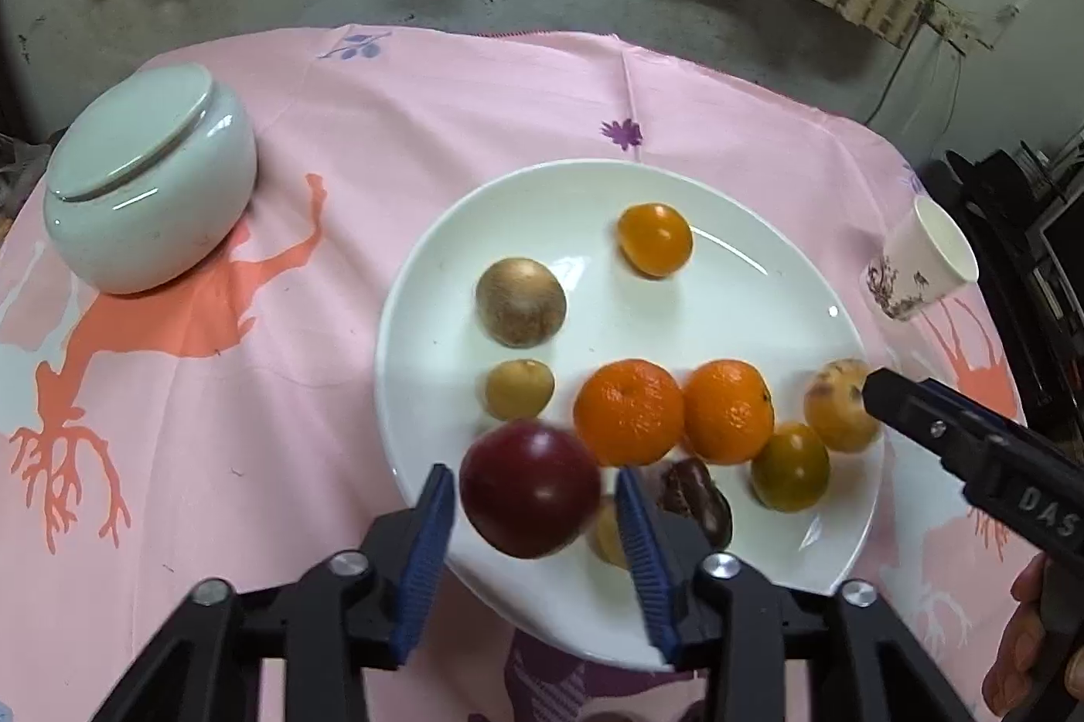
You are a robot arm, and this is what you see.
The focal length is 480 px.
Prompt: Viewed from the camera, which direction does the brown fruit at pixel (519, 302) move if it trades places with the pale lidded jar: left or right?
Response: left

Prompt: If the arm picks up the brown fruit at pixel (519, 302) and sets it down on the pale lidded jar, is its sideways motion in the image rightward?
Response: no

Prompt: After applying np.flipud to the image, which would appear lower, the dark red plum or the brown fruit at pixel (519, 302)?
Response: the brown fruit

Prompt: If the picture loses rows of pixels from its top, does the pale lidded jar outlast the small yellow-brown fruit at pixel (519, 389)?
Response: no

